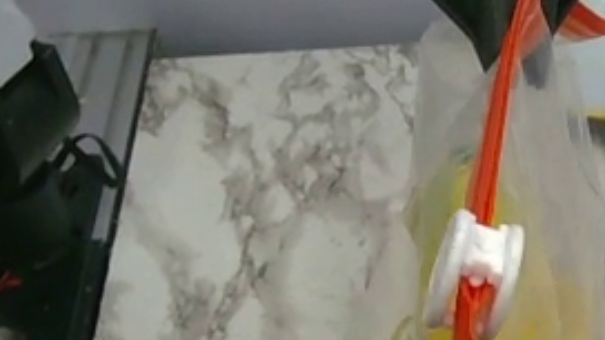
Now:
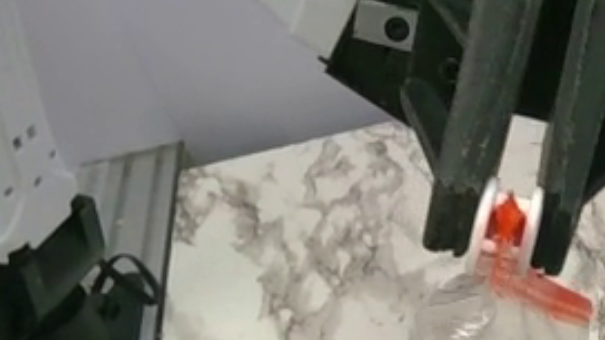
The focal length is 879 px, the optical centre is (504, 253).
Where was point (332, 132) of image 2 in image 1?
[312, 47]
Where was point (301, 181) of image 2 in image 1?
[275, 90]
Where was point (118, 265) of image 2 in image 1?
[82, 144]
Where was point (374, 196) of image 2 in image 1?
[347, 118]
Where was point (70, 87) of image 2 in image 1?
out of view
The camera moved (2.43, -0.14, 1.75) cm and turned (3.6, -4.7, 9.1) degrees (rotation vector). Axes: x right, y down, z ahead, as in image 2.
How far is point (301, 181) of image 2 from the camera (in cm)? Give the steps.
Match in image 1: (275, 90)
Lens distortion: small
Without the rotation = (275, 90) rotated by (-3.6, 4.7, -9.1) degrees = (334, 180)
Disparity in x = 334 - 301 = 33 px
Pixels from centre = 334 - 504 = -170 px
Depth = (focal length × move right - pixels from centre × move ahead) / disparity = (879 × 2.43 - (-170) × 1.75) / 33 = (2135.97 - (-297.5)) / 33 = 2433.47 / 33 = 73.7 cm
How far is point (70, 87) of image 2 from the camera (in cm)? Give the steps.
Match in image 1: out of view, so can't triangulate
Depth by eye ≈ 76.0 cm
